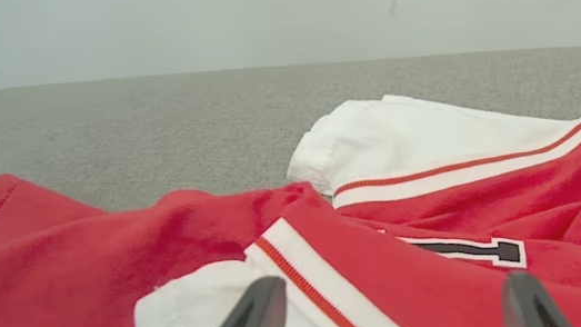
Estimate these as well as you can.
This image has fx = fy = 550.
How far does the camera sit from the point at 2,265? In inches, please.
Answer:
Around 8.7 inches.
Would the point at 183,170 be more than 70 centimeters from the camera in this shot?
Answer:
No.
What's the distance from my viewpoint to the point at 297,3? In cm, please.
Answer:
Around 63.6 centimeters.
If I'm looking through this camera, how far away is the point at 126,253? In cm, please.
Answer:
Around 21.0 centimeters.
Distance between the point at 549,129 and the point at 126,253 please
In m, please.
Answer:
Around 0.200 meters.
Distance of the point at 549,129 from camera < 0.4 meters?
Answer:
Yes.
